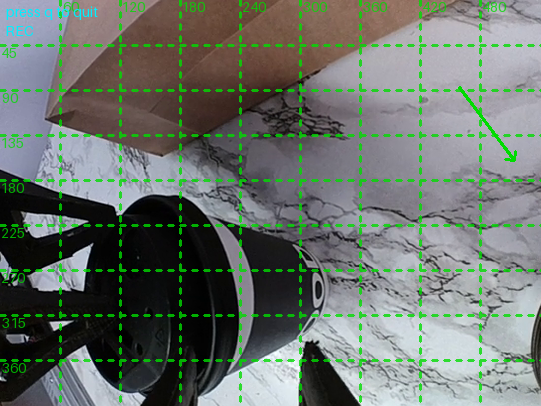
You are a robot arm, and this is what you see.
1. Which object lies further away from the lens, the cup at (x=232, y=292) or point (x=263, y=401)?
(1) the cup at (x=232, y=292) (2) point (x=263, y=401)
(2) point (x=263, y=401)
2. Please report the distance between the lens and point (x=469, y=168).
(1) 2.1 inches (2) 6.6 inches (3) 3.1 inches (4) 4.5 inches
(2) 6.6 inches
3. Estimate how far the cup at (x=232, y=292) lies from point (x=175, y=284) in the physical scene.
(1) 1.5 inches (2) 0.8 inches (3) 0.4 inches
(2) 0.8 inches
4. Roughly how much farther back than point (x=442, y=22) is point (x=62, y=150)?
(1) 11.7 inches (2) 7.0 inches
(1) 11.7 inches
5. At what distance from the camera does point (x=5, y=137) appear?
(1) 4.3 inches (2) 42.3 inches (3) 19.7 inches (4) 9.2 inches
(3) 19.7 inches
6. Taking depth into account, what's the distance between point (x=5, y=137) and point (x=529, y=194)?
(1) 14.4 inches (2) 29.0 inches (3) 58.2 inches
(2) 29.0 inches
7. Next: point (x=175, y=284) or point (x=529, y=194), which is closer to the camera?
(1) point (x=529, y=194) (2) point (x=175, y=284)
(2) point (x=175, y=284)
